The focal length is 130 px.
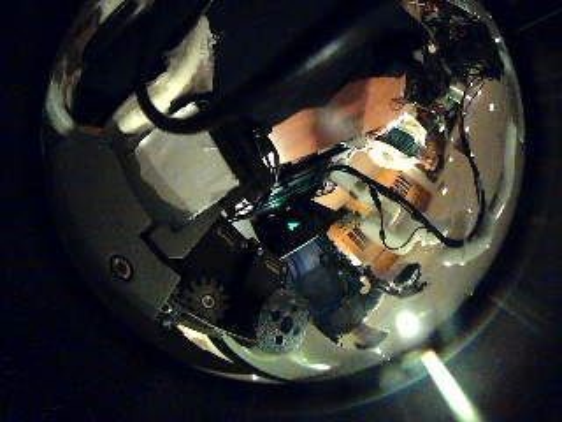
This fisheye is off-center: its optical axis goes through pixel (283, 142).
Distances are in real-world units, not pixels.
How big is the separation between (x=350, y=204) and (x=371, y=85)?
523.7 cm

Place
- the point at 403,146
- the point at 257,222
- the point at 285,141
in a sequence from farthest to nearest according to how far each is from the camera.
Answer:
the point at 403,146
the point at 257,222
the point at 285,141

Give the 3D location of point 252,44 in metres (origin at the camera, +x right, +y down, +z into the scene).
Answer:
(-0.037, -0.117, 0.134)

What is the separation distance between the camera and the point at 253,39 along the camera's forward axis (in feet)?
0.432

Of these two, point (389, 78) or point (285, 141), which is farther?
point (389, 78)

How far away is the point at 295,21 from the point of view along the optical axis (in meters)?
0.140

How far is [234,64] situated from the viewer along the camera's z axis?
0.450 ft

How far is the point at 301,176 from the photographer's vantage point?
45.3cm

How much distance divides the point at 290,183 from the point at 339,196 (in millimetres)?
3566

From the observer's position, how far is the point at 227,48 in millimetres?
124

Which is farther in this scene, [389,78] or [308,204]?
[308,204]

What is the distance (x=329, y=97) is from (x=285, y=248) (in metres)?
0.469

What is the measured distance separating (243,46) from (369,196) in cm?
54.6

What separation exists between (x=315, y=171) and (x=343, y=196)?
3790mm

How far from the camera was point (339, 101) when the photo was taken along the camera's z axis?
0.285 metres

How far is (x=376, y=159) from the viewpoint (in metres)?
1.145

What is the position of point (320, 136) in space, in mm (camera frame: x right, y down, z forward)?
(89, -15, 308)

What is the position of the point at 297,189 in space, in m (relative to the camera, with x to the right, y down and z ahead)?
(0.055, 0.174, 0.481)

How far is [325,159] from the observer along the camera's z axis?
48.3 cm

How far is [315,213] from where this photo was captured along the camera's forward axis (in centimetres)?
51.9

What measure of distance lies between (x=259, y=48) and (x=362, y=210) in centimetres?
559.6

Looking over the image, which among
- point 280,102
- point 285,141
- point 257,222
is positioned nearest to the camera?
point 280,102
